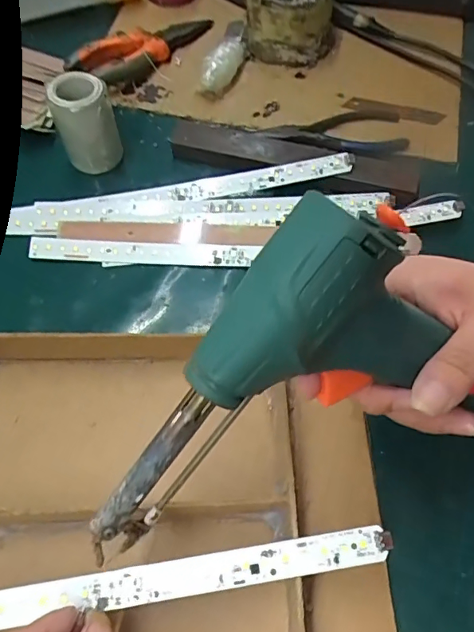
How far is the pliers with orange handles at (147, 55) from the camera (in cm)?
47.3
